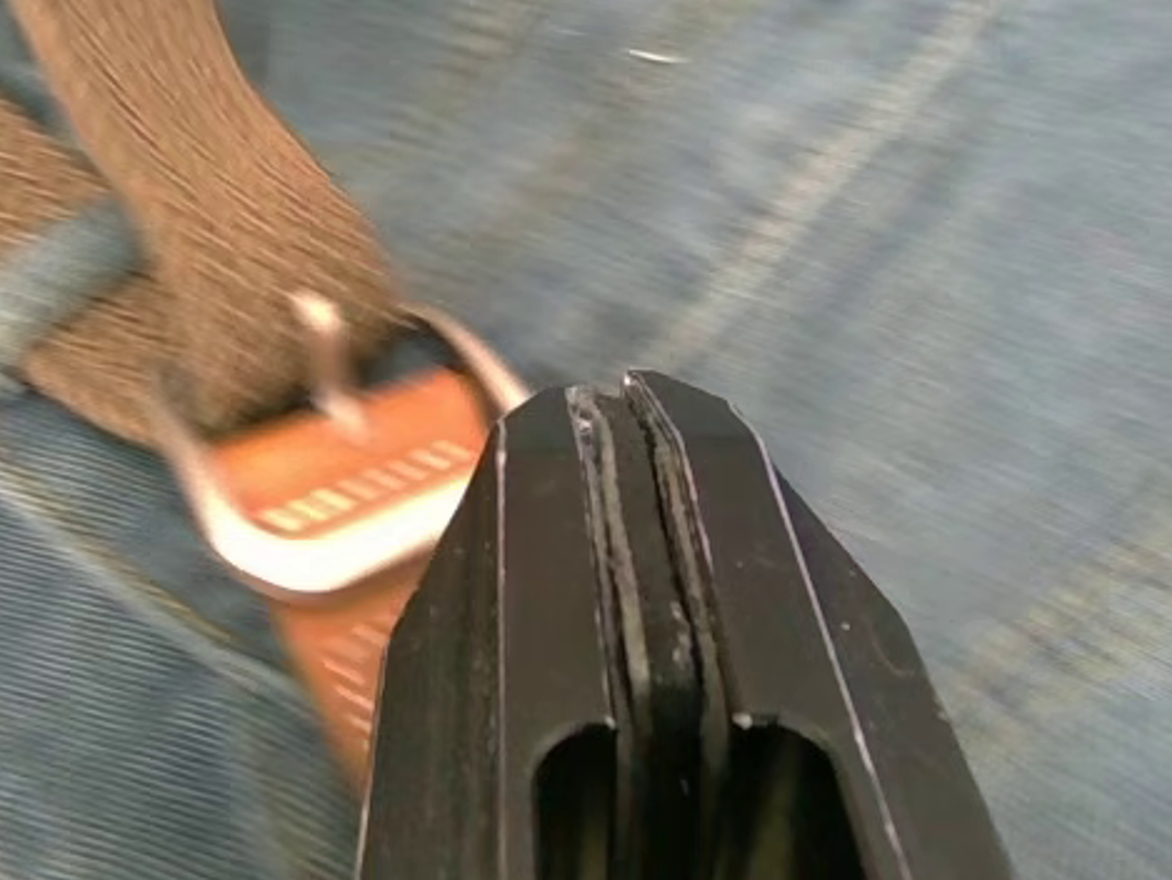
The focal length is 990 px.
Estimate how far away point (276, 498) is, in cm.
8.9
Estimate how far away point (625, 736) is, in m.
0.055
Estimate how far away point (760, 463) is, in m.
0.070
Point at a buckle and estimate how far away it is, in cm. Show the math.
Pixel: (331, 496)
Endpoints: (208, 540), (476, 338)
Span in the image = sqrt((476 - 208)^2 + (540 - 338)^2) = 336 px
Real span: about 3.2 cm
Depth = focal length * real span / span in the image = 990 * 3.2 / 336 = 9.4 cm
